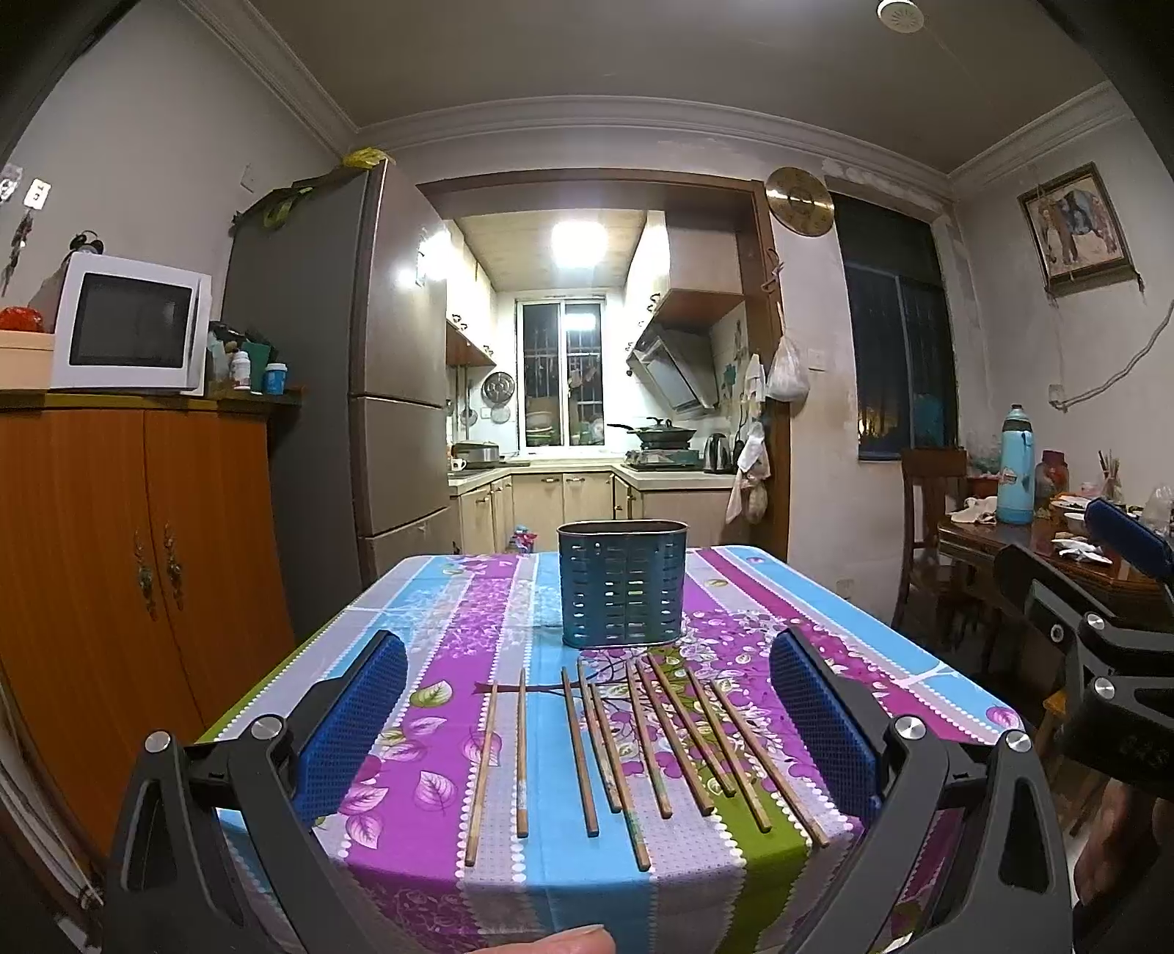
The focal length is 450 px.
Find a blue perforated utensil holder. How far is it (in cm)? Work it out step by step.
Pixel: (621, 571)
Endpoints: (561, 586), (683, 581)
Size in the image = sqrt((683 - 561)**2 + (586 - 581)**2) = 122 px
Real size ~ 14.1 cm
Depth = focal length * real size / size in the image = 450 * 14.1 / 122 = 52.0 cm
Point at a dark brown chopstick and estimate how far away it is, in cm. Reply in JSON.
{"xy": [706, 707], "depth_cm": 37.3}
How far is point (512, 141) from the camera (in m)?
1.496
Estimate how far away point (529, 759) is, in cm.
31.3
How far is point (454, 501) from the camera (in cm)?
196.3
